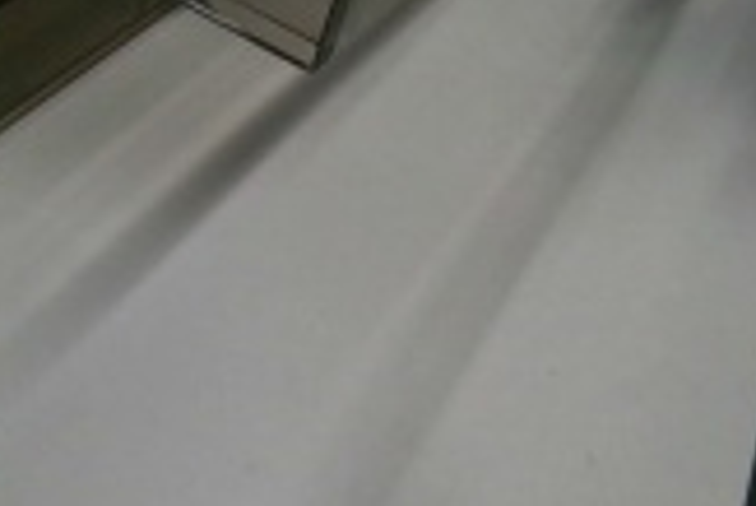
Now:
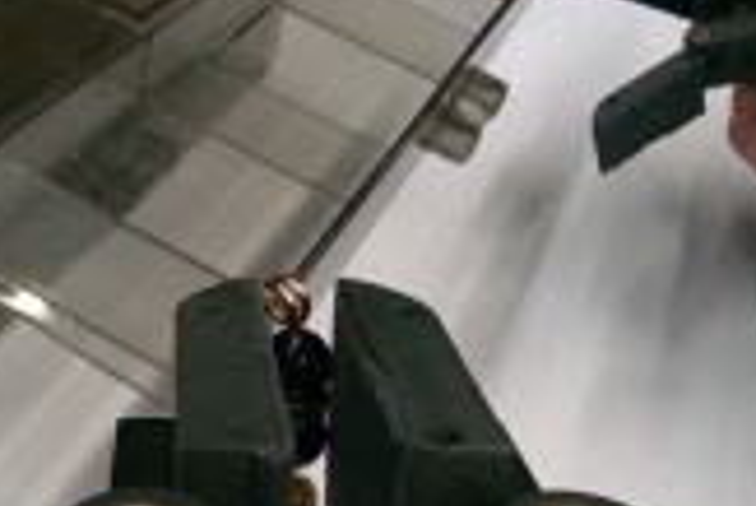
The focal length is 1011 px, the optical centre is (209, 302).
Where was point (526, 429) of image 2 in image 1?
[645, 195]
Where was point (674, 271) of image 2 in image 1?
out of view
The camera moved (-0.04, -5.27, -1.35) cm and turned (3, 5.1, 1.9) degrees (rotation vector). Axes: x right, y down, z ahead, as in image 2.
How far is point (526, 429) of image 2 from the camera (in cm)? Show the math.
In image 1: (645, 195)
Lens distortion: small
With the camera's turn undone = (645, 195) rotated by (-3, -5.1, -1.9) degrees = (538, 239)
Disparity in y = 239 - 429 = -190 px
Pixels from centre = 239 - 302 = -63 px
Depth = (focal length × move down - pixels from centre × move ahead) / disparity = (1011 × (-5.27) - (-63) × (-1.35)) / (-190) = (-5327.97 - 85.05) / (-190) = -5413.02 / (-190) = 28.5 cm
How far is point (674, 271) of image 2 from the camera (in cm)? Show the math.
In image 1: out of view, so can't triangulate
Depth ≈ 35.0 cm
